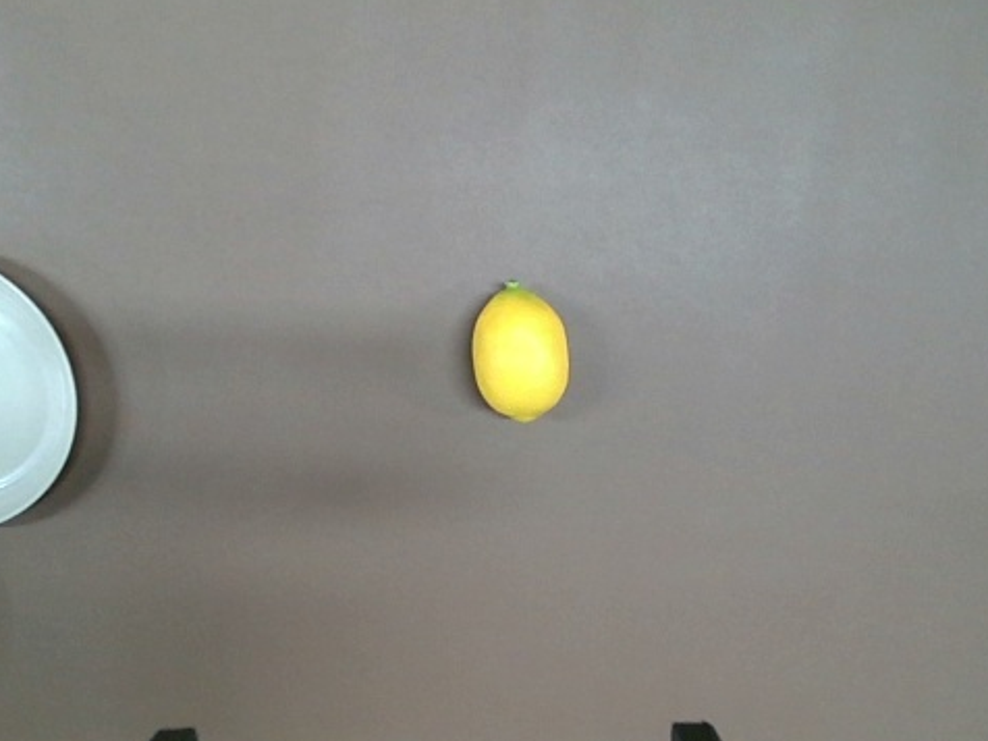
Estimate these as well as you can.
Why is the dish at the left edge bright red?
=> The dish at the left edge isn't red; it's white.
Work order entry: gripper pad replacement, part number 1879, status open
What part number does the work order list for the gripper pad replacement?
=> The work order lists part number 1879.
Figure out the length of the yellow lemon at 519,353. Give it in cm. No need to be exact. Number only.
=> 9
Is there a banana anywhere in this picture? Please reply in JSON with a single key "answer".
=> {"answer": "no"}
Width across the yellow lemon at 519,353, please. Give it in cm. No need to be exact. Number only.
=> 7
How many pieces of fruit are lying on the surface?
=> Just one
Let me know the depth of the yellow lemon at 519,353. Give it in cm. No need to be exact. Number only.
=> 51
